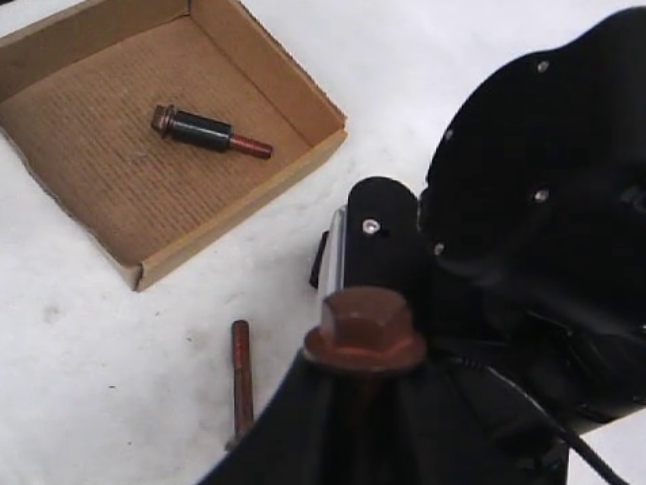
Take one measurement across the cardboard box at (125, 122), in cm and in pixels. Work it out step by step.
True size ≈ 16.3 cm
Endpoints: (41, 183), (259, 26)
Size in pixels = √((259 − 41)² + (183 − 26)²) = 269 px
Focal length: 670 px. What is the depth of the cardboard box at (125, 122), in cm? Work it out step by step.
Depth = focal length × true size ÷ size in pixels = 670 × 16.3 ÷ 269 = 40.6 cm
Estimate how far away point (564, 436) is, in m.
0.21
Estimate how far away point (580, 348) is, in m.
0.20
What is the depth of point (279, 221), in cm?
41.5
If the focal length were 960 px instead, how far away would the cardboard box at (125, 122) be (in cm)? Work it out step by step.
Depth = focal length × true size ÷ size in pixels = 960 × 16.3 ÷ 269 = 58.2 cm
